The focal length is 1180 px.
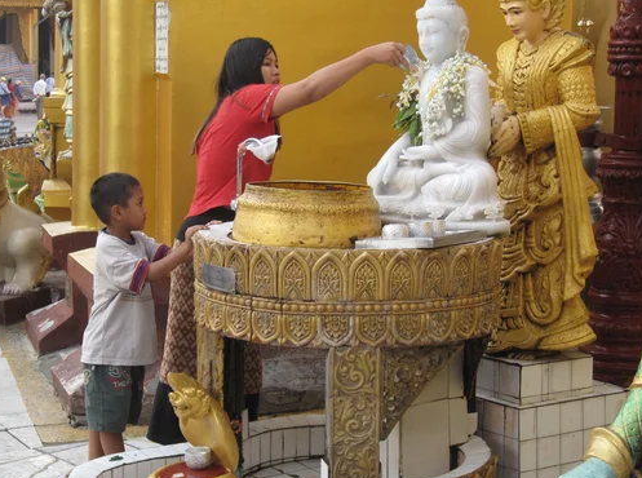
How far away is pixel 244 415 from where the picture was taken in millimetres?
4760

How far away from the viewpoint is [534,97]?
483 centimetres

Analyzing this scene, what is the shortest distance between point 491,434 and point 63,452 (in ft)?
7.19

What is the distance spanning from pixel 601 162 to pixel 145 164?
2.72m

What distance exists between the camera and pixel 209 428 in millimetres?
4126

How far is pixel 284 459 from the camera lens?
4.95m

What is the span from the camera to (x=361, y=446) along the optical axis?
154 inches

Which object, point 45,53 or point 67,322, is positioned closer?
point 67,322

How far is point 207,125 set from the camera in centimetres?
501

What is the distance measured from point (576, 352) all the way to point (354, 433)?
1.39 metres

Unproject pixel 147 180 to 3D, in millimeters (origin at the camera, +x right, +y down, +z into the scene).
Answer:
(-1054, -358, 7182)

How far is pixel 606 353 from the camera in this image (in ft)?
19.5

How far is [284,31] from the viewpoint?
6600 mm

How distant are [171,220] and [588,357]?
2689 millimetres

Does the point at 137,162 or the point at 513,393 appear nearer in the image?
the point at 513,393

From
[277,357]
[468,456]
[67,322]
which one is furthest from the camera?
[67,322]

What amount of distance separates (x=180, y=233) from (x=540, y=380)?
63.9 inches

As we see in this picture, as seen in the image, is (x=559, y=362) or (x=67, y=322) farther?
(x=67, y=322)

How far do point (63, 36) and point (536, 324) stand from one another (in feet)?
24.6

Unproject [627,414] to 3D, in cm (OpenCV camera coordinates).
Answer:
(87, 50, 336)

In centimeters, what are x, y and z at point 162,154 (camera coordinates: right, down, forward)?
(-94, -50, 701)

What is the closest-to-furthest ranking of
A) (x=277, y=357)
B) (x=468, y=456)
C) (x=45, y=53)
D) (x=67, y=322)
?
1. (x=468, y=456)
2. (x=277, y=357)
3. (x=67, y=322)
4. (x=45, y=53)

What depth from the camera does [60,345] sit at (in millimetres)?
7878
